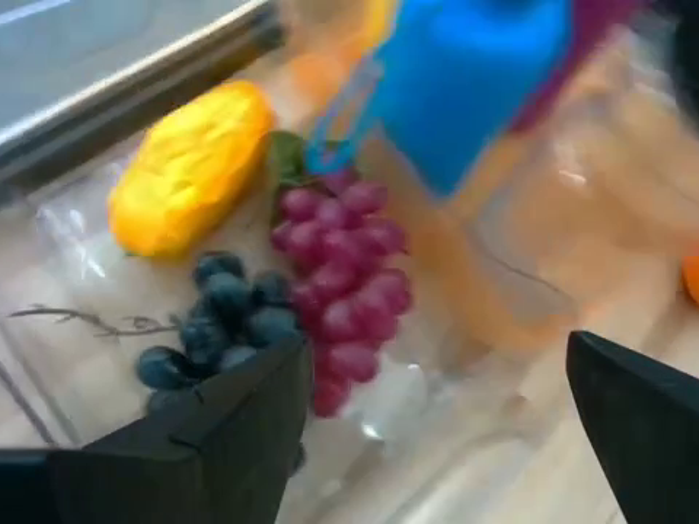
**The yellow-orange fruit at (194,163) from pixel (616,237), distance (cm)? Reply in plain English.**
Estimated: 27.4 cm.

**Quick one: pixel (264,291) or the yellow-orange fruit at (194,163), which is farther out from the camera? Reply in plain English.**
Looks like the yellow-orange fruit at (194,163).

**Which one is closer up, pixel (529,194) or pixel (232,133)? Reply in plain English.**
Pixel (232,133) is closest.

